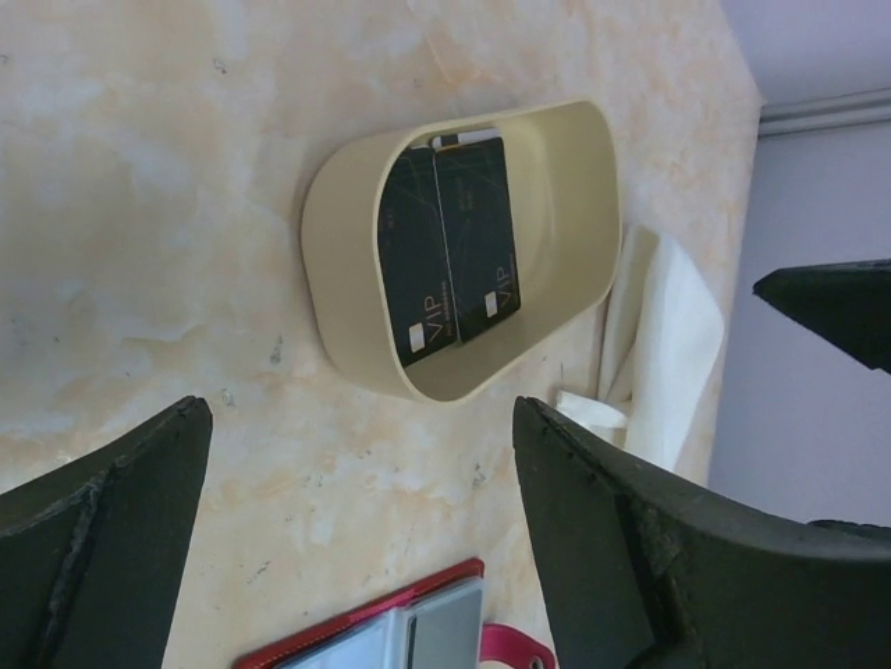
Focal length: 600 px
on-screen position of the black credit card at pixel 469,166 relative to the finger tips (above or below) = Above
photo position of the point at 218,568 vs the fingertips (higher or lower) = Lower
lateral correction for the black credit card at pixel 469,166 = Right
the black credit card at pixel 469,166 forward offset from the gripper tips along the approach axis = 14.9 cm
